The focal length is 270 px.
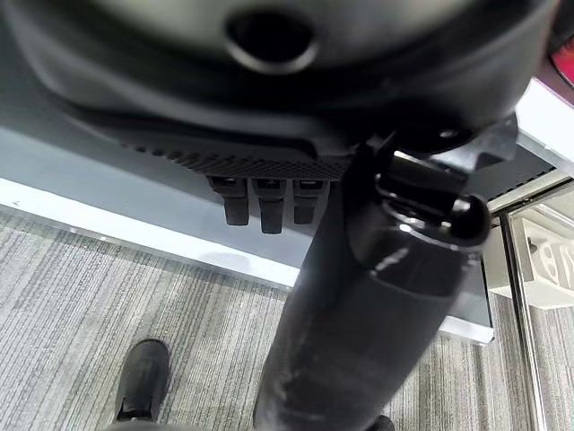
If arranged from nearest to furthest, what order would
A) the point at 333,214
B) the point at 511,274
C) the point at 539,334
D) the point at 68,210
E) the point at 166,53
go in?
the point at 166,53 < the point at 333,214 < the point at 68,210 < the point at 511,274 < the point at 539,334

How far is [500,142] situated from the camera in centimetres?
6.6

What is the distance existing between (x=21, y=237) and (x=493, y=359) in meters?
1.14

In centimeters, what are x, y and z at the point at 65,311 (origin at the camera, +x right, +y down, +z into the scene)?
(-39.6, 14.3, 45.9)

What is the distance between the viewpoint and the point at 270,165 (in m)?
0.07

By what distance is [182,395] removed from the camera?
481mm

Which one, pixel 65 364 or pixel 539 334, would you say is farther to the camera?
pixel 539 334

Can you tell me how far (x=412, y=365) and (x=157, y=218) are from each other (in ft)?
1.39

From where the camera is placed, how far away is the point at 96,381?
17.55 inches

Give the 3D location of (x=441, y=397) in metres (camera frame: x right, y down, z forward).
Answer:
(0.356, 0.428, 0.682)

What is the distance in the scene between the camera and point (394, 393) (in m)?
0.08

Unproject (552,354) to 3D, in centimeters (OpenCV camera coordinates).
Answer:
(79.0, 39.9, 84.2)

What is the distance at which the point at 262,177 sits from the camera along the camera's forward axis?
3.29 inches

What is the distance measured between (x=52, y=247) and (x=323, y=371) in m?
0.59

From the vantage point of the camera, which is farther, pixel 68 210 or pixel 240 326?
pixel 240 326

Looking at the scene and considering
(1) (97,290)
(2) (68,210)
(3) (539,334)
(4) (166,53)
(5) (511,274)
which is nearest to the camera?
(4) (166,53)

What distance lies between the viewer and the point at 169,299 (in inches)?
20.45

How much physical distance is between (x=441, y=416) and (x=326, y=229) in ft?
2.71

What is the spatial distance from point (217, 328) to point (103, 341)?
18.7cm

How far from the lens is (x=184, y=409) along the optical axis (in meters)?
0.47

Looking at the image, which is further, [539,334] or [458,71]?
[539,334]

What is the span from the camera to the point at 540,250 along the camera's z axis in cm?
79.2

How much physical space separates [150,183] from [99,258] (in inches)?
7.80
